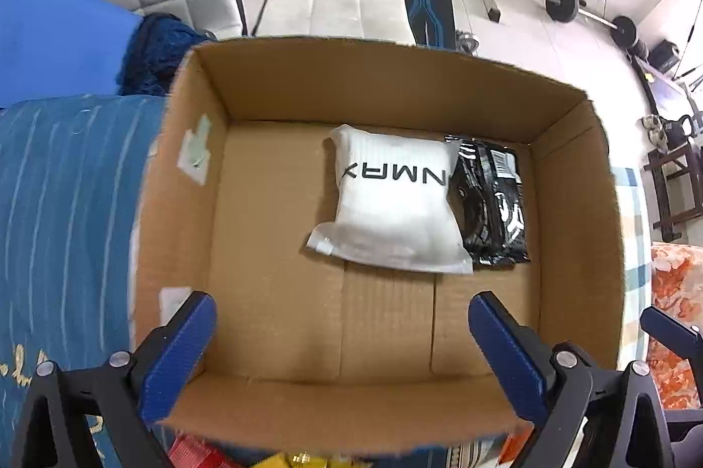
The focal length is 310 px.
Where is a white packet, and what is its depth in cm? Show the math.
Location: (394, 199)
Edges: (387, 268), (409, 137)
Size in pixels = sqrt((409 - 387)**2 + (268 - 137)**2) = 133 px
Real size ~ 10.7 cm
Depth = focal length * real size / size in pixels = 310 * 10.7 / 133 = 24.9 cm
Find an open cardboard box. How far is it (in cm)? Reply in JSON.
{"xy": [581, 224], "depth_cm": 20.2}
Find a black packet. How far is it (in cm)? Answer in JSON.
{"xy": [493, 199], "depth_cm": 24.9}
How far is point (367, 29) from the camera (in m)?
0.686
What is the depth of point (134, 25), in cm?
51.0
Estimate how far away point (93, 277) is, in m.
0.240
